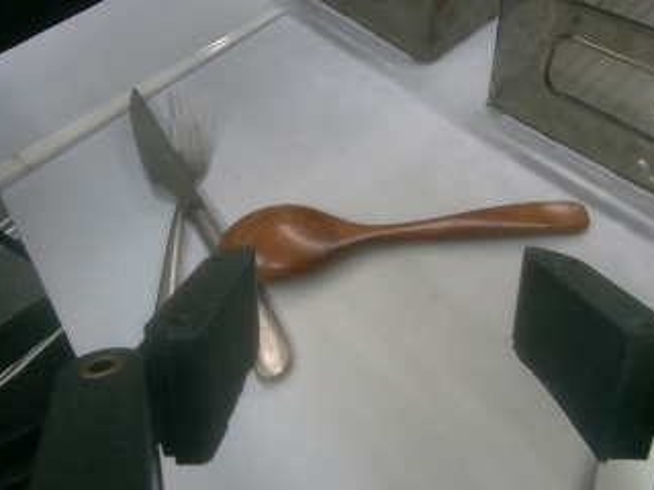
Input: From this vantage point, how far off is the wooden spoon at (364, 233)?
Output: Looks like 0.215 metres.
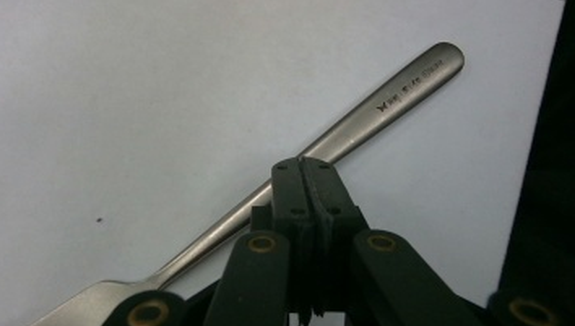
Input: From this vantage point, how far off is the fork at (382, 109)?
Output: Looks like 0.119 metres.
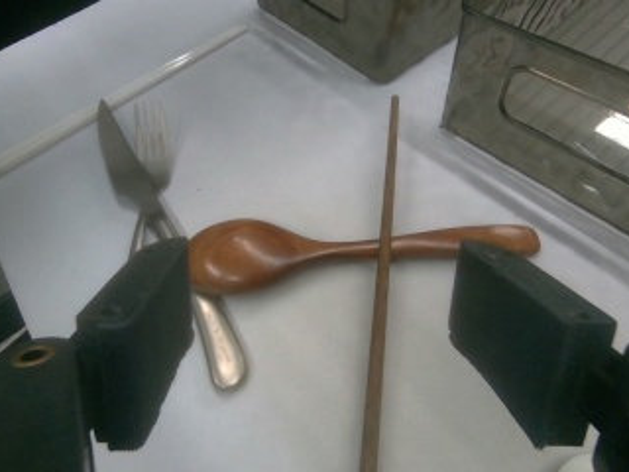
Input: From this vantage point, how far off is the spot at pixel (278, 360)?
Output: Looks like 0.203 metres.
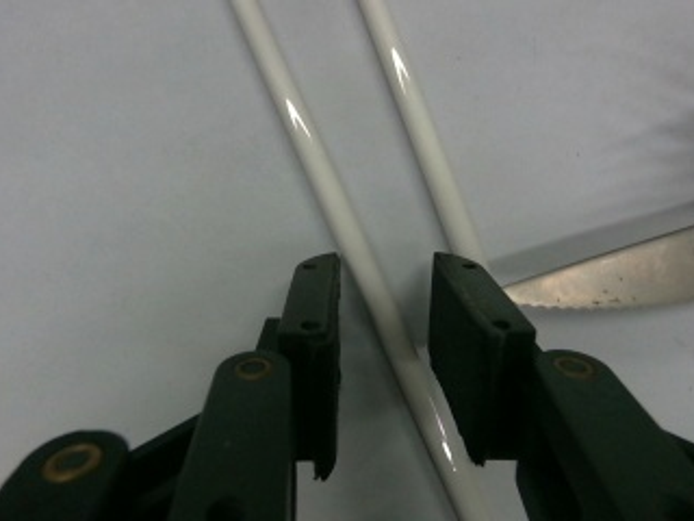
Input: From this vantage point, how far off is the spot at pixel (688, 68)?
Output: Looks like 0.108 metres.
